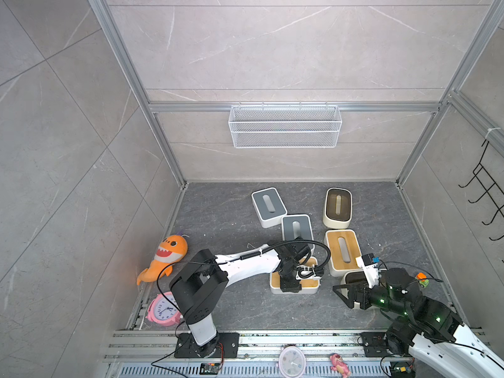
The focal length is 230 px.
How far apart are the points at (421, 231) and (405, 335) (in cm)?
59.8
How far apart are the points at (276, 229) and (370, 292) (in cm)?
50.2
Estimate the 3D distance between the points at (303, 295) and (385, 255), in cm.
39.2
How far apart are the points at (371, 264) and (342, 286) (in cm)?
10.5
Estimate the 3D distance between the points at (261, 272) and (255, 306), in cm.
31.9
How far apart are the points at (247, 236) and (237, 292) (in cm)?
24.6
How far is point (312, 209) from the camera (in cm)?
111.8
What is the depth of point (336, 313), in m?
0.820
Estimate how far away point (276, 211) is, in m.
1.034
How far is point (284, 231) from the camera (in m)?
0.967
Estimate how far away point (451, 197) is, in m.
0.933
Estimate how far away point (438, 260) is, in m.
0.999
